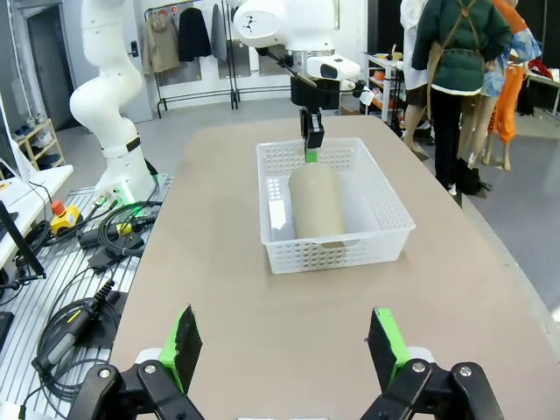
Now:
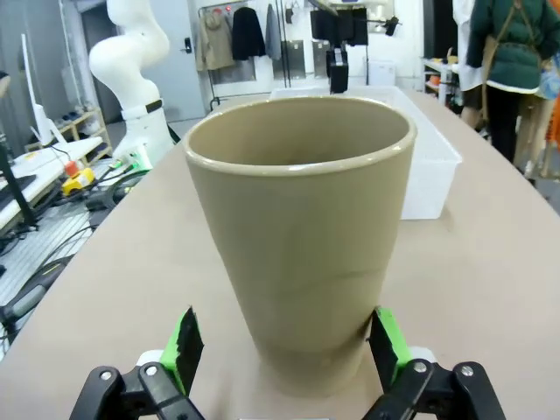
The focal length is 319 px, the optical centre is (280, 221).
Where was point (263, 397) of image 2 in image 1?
[310, 399]
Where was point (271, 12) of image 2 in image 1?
[217, 12]
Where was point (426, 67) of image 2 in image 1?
[370, 63]
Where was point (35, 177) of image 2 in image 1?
[17, 214]
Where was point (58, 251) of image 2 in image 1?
[64, 294]
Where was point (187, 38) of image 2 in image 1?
[134, 42]
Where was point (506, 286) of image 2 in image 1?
[446, 309]
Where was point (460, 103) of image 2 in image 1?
[405, 99]
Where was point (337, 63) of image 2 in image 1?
[314, 129]
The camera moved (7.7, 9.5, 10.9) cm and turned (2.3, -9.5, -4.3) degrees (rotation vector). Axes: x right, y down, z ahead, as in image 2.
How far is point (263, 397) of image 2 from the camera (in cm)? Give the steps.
In image 1: (310, 399)
Lens distortion: too large to triangulate
Depth ≈ 18.0 cm
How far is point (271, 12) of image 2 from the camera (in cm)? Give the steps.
In image 1: (217, 12)
Lens distortion: too large to triangulate
Depth ≈ 311.2 cm
